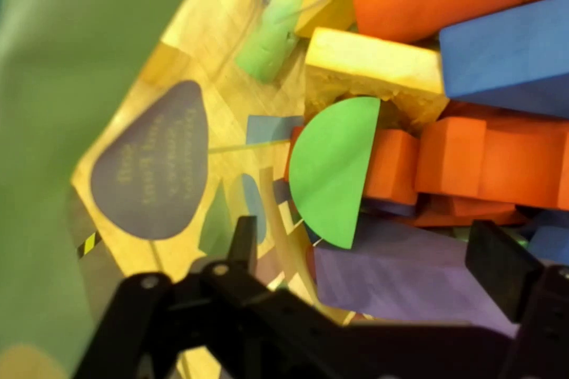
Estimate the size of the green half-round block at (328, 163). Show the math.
Actual size ≈ 7.0 cm
Edge pixels: (315, 232), (341, 101)
Size in pixels = √((341 - 315)² + (232 - 101)²) = 134 px
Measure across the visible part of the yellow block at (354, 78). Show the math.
Actual size ≈ 6.9 cm
Edge pixels: (306, 73), (443, 89)
Size in pixels = √((443 - 306)² + (89 - 73)²) = 138 px
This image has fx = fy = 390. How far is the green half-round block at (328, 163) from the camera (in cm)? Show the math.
Distance from the camera = focal length · actual size / size in pixels = 390 · 7.0 / 134 = 20.4 cm
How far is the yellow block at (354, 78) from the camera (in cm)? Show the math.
Distance from the camera = focal length · actual size / size in pixels = 390 · 6.9 / 138 = 19.5 cm
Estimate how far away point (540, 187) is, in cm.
19.0
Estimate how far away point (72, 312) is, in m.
0.107
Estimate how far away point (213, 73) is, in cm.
36.8
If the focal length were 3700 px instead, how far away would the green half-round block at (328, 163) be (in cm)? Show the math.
Distance from the camera = focal length · actual size / size in pixels = 3700 · 7.0 / 134 = 193.3 cm
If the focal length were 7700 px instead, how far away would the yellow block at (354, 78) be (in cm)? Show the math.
Distance from the camera = focal length · actual size / size in pixels = 7700 · 6.9 / 138 = 385.0 cm
